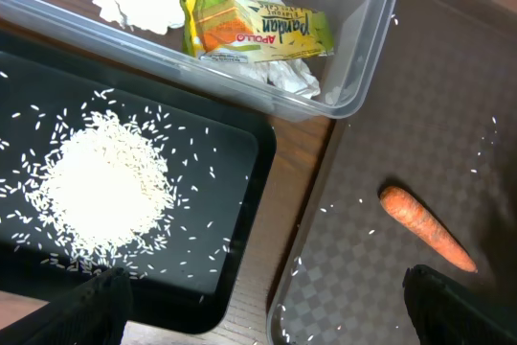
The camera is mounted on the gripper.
[request] Relative to the point where the closed fingertips meet, find the position of the carrot along the camera axes x right, y down, z forward. Give the answer in cm.
[reply] (13.1, 0.0, 19.6)
